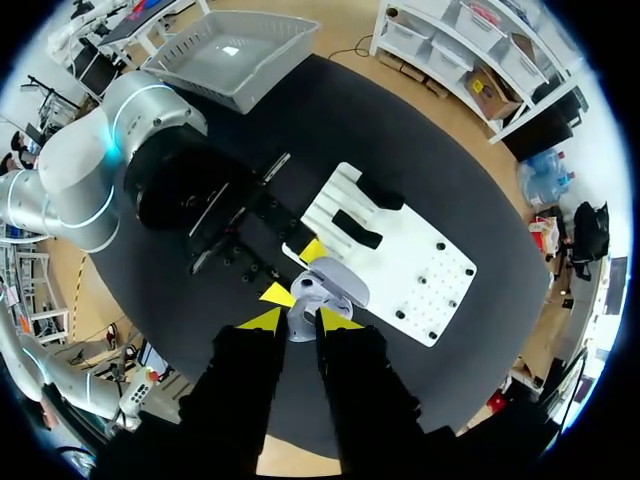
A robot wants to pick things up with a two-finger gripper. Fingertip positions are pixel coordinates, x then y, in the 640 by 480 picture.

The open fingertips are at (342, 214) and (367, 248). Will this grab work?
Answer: No

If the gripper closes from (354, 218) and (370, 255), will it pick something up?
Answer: No

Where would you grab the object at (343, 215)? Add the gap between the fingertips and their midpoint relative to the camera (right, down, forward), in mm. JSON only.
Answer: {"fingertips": [[345, 243], [362, 218]], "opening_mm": 42, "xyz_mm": [62, -3, 279]}

